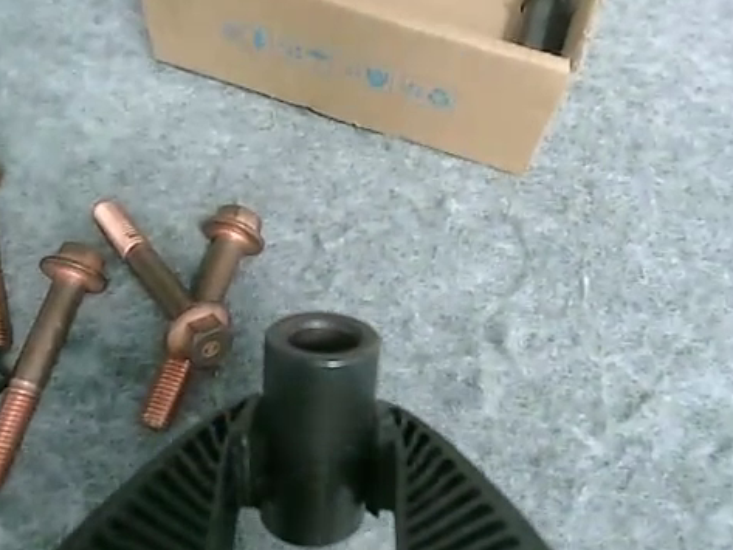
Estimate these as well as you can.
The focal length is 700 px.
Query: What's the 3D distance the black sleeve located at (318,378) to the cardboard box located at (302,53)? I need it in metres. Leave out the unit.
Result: 0.165
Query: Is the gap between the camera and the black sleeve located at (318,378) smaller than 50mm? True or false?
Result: False
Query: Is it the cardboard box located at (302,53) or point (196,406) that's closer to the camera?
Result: point (196,406)
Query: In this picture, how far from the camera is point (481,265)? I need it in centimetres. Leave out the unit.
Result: 23.8
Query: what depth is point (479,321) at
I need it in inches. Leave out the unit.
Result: 8.9
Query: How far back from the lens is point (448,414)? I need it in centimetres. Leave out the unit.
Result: 20.8
